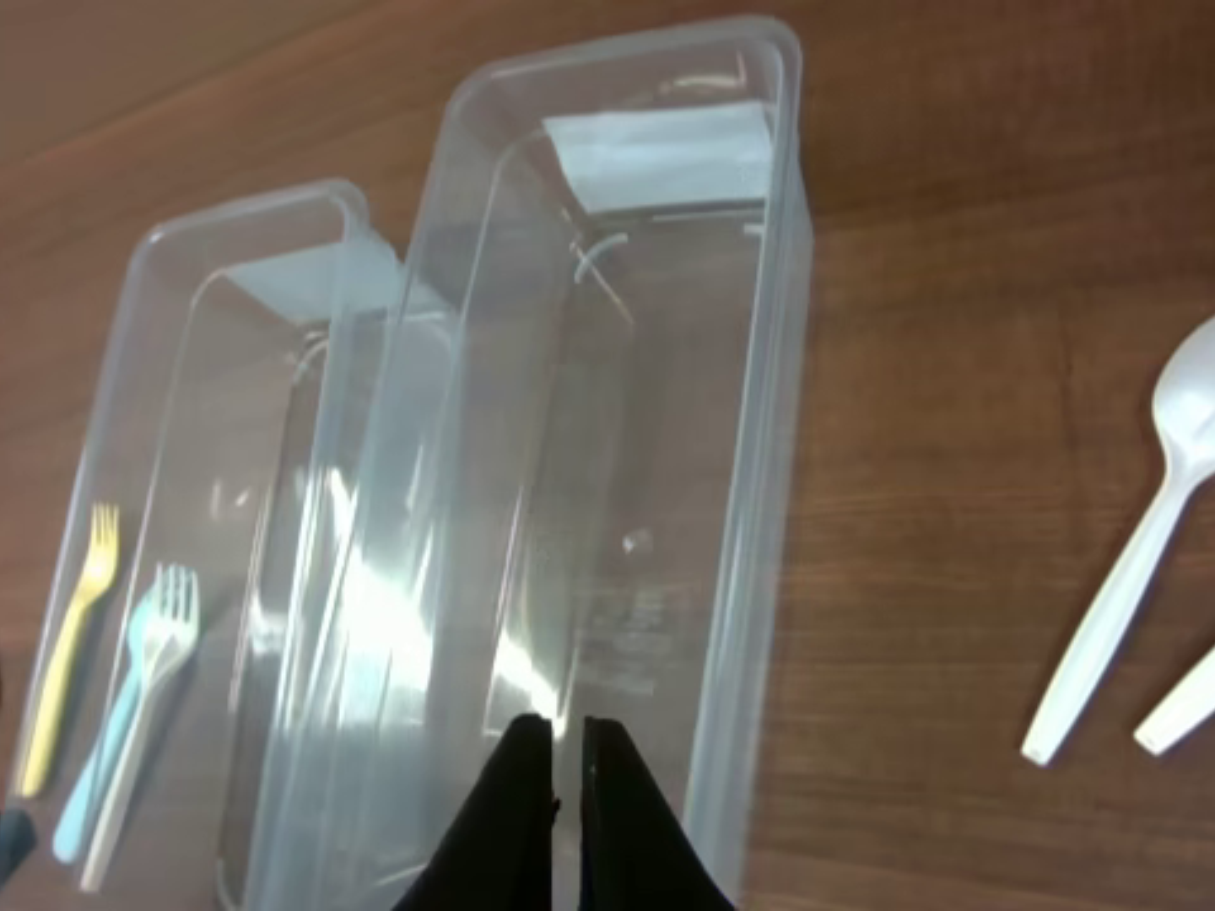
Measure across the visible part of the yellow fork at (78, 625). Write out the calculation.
True size ≈ 15.9 cm
Edges: (28, 795), (114, 506)
Size in the image = sqrt((114 - 28)^2 + (795 - 506)^2) = 302 px
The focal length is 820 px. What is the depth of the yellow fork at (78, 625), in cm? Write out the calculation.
Depth = focal length * true size / size in the image = 820 * 15.9 / 302 = 43.2 cm
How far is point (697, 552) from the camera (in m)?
0.33
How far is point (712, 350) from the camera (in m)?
0.35
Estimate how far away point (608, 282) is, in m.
0.38
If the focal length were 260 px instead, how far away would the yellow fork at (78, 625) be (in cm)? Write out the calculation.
Depth = focal length * true size / size in the image = 260 * 15.9 / 302 = 13.7 cm
